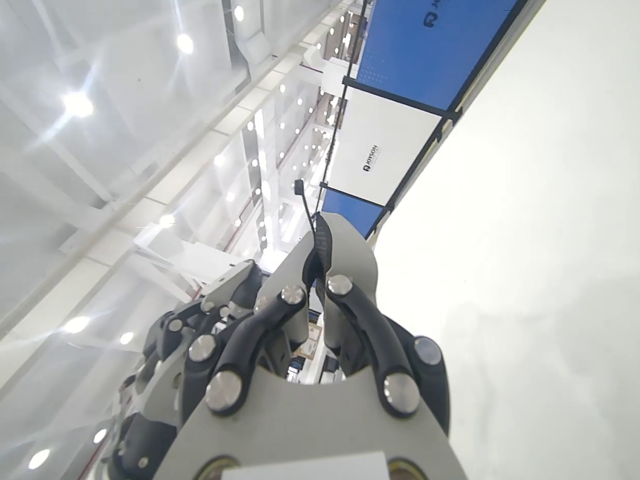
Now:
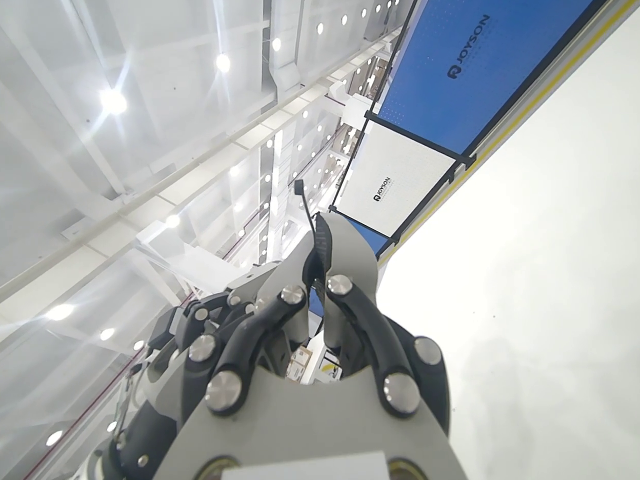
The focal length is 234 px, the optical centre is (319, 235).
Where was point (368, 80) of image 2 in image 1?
[343, 40]
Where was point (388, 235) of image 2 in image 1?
[383, 204]
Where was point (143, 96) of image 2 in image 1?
[108, 93]
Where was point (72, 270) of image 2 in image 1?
[78, 284]
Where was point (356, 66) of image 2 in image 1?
[328, 26]
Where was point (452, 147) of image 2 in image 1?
[436, 103]
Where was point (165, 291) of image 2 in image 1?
[174, 289]
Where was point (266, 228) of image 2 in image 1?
[262, 214]
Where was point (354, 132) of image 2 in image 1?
[336, 101]
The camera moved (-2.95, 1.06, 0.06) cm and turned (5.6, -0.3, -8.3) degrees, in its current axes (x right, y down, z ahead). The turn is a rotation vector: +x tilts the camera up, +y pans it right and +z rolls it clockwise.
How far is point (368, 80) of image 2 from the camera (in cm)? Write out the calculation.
Same point in image 1: (343, 40)
Lens distortion: small
Without the rotation = (343, 40) rotated by (-5.6, 0.3, 8.3) degrees = (367, 81)
Shift in x = 367 - 368 = -1 px, too small to triangulate
Depth ~ 1097.4 cm
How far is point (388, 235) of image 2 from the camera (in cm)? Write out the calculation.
Same point in image 1: (383, 204)
Lens distortion: small
Without the rotation = (383, 204) rotated by (-5.6, 0.3, 8.3) degrees = (386, 237)
Shift in x = 386 - 388 = -2 px, too small to triangulate
Depth ~ 322.1 cm
